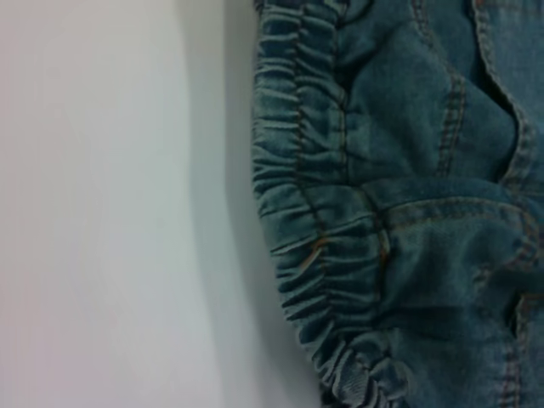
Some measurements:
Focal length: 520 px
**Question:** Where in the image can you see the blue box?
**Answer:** I can't see the blue box here.

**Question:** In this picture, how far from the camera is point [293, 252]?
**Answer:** 0.196m

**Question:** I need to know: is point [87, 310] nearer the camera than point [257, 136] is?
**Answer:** yep

